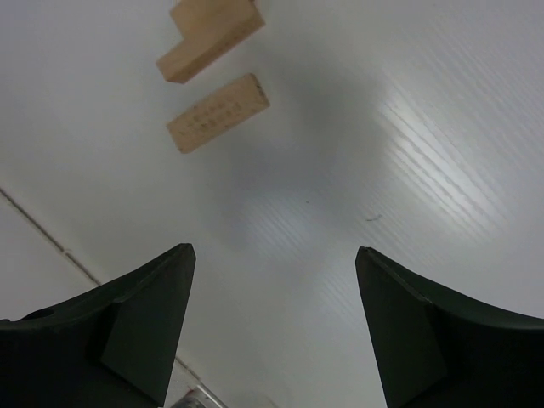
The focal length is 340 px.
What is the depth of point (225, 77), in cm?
24.1
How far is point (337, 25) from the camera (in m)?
0.216
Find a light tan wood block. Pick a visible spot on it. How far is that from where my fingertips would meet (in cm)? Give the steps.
Where the fingertips would meet: pixel (271, 256), depth ≈ 14.9 cm
Light tan wood block: pixel (233, 104), depth ≈ 23.2 cm
Ahead = object depth − fingertip depth = 23.2 − 14.9 = 8.3 cm
Right of the fingertips ≈ -2.8 cm
Down from the fingertips ≈ -9.4 cm
Distance = √(ahead² + right² + down²) = √(8.3² + (-2.8)² + (-9.4)²) = 12.8 cm
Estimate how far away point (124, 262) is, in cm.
30.8
